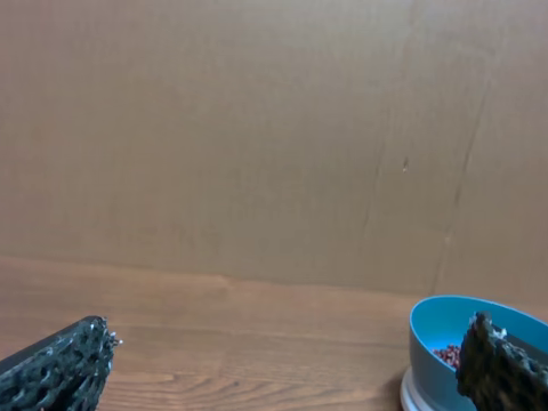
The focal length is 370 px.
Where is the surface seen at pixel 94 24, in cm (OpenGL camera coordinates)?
(-26.2, 26.4, -55.1)

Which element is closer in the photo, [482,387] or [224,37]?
[482,387]

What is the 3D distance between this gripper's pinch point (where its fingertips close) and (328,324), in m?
0.464

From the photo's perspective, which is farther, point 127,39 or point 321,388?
point 127,39

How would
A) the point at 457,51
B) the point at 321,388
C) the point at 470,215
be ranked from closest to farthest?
the point at 321,388, the point at 457,51, the point at 470,215

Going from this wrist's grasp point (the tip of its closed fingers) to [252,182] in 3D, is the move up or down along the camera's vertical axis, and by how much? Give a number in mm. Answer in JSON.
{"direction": "up", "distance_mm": 72}

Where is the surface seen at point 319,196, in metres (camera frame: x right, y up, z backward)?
(0.075, 0.014, -0.614)

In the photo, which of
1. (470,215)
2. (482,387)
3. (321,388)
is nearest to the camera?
(482,387)

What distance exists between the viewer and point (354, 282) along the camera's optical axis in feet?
2.143

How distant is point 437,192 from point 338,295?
241 millimetres

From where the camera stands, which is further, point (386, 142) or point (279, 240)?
point (279, 240)

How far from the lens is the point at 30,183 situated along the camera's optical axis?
615mm

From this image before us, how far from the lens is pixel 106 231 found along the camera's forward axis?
2.080 feet

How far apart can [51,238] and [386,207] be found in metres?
0.565

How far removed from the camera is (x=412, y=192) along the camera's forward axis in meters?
0.610

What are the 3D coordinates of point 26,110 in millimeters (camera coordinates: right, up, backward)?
(-379, 147, -585)

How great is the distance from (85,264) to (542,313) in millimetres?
801

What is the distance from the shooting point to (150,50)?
0.559 meters

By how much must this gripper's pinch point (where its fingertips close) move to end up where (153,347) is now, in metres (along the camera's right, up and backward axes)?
(-0.147, -0.136, -0.353)

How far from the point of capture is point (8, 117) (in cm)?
58.8

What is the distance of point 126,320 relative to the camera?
49.7 centimetres

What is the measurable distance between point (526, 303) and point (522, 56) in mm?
435

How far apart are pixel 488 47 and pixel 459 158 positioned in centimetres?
17.2

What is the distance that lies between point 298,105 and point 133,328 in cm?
39.3

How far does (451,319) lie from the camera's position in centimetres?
42.1

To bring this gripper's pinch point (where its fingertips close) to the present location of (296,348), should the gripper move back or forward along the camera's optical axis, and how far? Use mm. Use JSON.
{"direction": "forward", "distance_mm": 376}

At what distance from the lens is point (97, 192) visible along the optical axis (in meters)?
0.617
